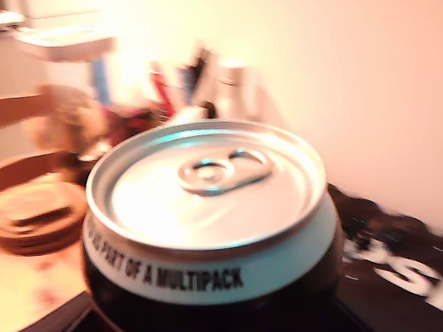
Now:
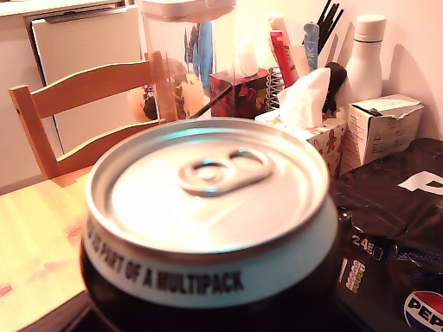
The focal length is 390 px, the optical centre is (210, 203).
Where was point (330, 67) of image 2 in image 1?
[205, 105]
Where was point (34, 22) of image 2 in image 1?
out of view
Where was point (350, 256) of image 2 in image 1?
hidden
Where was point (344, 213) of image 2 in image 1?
hidden
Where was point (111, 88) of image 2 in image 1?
[1, 121]
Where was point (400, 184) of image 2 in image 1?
hidden
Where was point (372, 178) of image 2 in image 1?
hidden
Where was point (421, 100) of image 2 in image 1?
hidden
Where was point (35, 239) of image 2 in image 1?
out of view
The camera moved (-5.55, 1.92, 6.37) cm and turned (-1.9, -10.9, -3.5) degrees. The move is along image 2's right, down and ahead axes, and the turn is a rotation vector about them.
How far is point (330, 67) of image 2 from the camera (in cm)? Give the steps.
In image 1: (205, 105)
Lens distortion: small
With the camera's turn undone = (205, 105) rotated by (1.9, 10.9, 3.5) degrees = (287, 91)
Disparity in x = 287 - 330 = -43 px
Pixels from centre = 287 - 210 = 77 px
Depth = (focal length × move right - pixels from centre × move ahead) / disparity = (390 × (-5.55) - 77 × 6.37) / (-43) = (-2164.5 - 490.49) / (-43) = -2654.99 / (-43) = 61.7 cm
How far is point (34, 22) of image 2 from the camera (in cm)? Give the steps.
In image 1: out of view, so can't triangulate
Depth ≈ 163.7 cm
